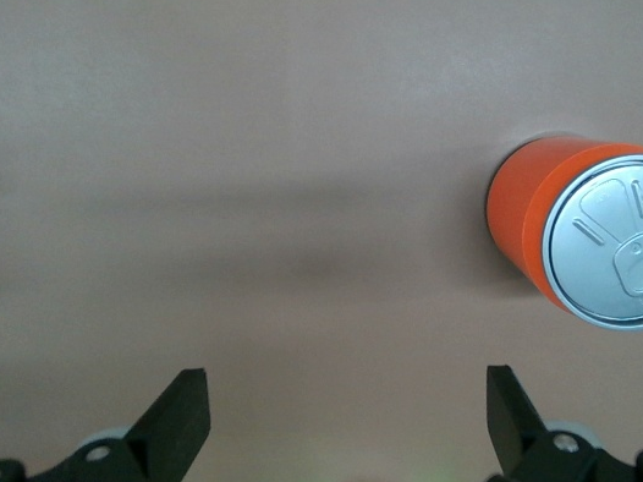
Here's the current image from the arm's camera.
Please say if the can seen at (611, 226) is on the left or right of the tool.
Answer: Easy: right.
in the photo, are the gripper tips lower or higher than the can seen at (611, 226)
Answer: The gripper tips are lower in the photo.
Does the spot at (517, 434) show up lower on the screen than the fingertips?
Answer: Yes.
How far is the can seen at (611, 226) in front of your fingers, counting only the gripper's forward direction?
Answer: Around 26.4 cm to go.
